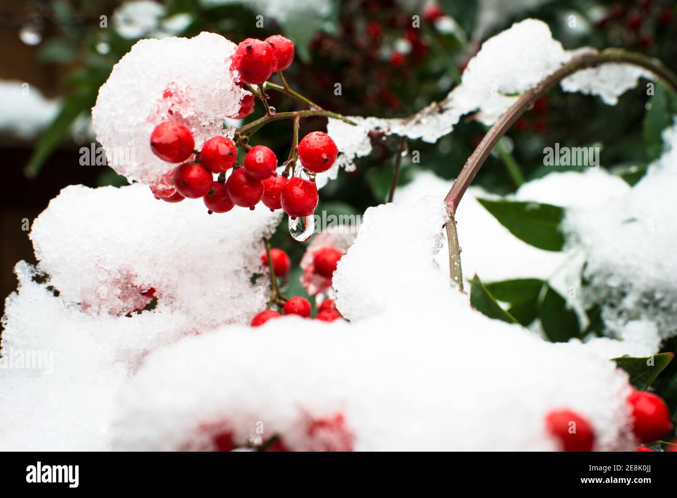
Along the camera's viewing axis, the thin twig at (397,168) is 19 centimetres out.
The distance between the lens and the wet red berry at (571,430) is 12 centimetres.
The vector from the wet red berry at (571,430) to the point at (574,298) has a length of 9 centimetres.
